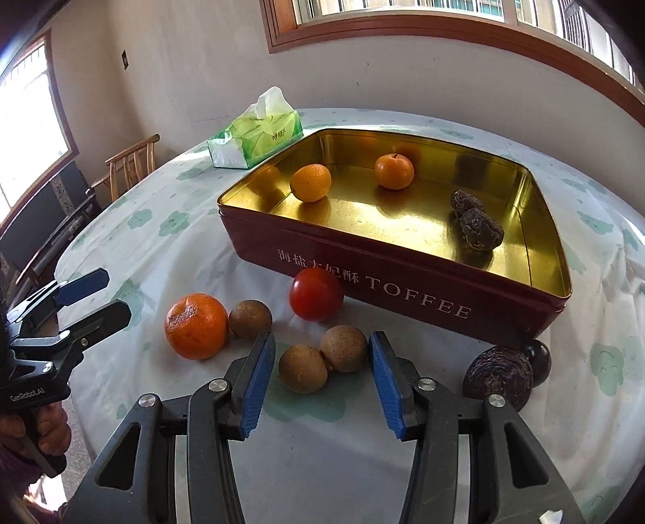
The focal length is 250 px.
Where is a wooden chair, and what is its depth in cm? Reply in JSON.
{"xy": [133, 161], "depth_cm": 88.3}
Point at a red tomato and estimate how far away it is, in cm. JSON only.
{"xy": [317, 294], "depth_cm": 13.3}
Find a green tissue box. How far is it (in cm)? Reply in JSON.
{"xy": [258, 135], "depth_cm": 30.3}
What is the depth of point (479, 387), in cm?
9.1
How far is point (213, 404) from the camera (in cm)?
6.5
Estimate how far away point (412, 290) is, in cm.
12.4
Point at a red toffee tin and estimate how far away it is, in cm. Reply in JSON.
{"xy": [403, 278], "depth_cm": 12.1}
